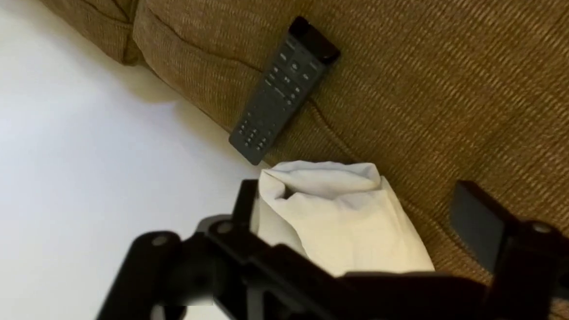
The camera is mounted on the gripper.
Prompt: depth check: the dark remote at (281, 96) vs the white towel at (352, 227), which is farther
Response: The dark remote

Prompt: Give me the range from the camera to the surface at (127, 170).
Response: 48.3 cm

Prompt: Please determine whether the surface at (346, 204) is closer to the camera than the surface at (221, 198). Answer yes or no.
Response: Yes

